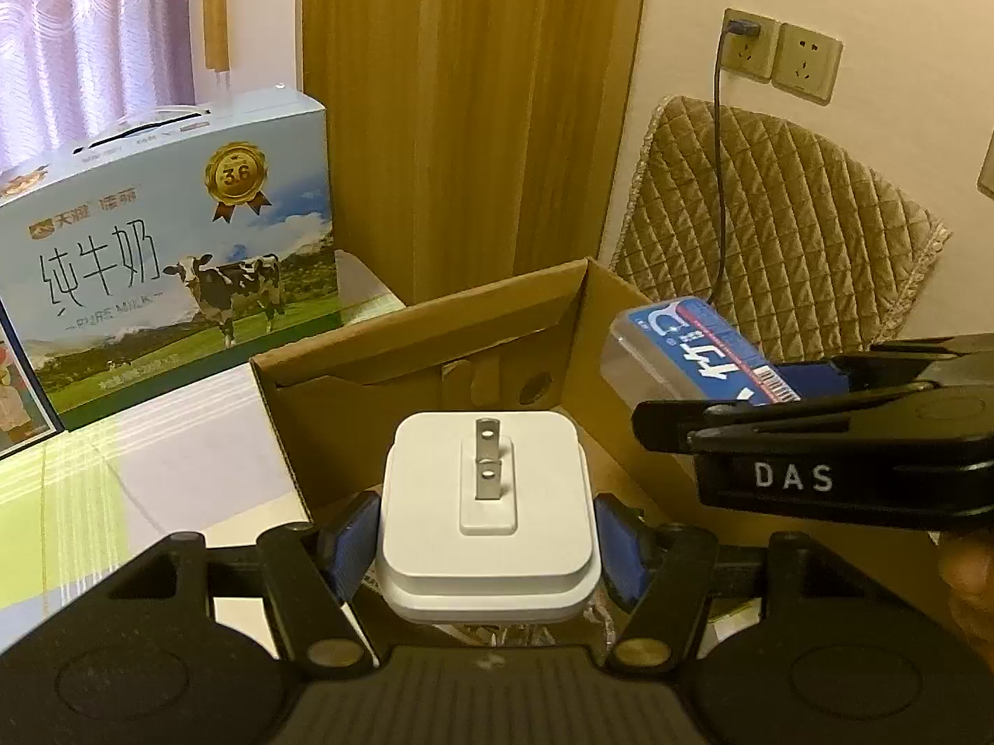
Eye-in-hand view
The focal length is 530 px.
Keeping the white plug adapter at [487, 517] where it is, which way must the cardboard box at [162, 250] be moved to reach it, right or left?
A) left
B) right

B

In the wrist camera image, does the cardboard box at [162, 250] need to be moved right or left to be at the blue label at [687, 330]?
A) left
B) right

B

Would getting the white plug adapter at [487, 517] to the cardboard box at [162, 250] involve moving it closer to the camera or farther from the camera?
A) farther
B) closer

A

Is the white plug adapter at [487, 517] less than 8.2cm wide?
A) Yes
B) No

A

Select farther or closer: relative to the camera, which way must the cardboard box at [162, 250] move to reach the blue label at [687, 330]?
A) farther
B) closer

B

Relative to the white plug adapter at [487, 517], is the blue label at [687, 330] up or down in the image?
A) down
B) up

B

